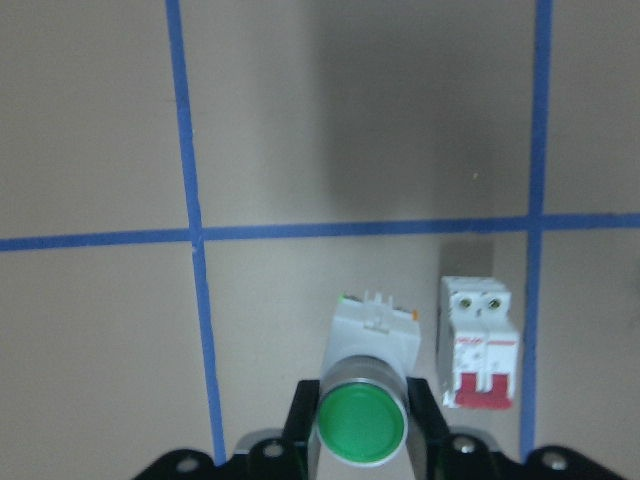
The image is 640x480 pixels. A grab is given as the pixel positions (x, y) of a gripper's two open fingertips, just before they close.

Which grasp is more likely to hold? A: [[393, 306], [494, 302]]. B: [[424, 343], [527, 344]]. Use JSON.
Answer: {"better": "B", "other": "finger_hits_object"}

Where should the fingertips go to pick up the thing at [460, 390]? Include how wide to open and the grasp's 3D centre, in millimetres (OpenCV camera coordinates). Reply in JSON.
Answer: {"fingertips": [[427, 338], [521, 347]], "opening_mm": 58, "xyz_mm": [94, 67, 291]}

